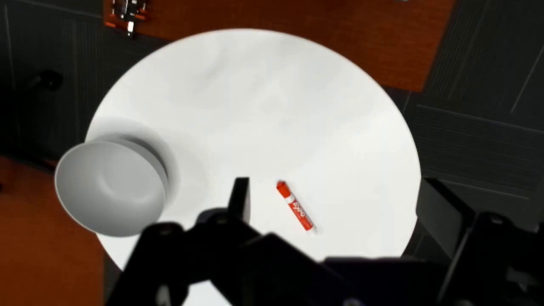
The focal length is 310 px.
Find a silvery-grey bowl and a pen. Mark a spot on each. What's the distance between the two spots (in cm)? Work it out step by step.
Silvery-grey bowl: pixel (111, 187), depth ~ 55.8 cm
Pen: pixel (296, 208), depth ~ 55.5 cm
Difference in the image plane ~ 33.2 cm
Depth difference = 55.8 - 55.5 = 0.3 cm
Distance = sqrt(difference in the image plane**2 + depth difference**2) = sqrt(33.2**2 + 0.3**2) = 33.2 cm
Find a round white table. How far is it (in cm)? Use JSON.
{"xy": [255, 85], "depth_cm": 48.3}
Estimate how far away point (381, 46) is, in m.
1.123
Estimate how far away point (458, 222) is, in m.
0.126
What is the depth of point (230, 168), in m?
0.540
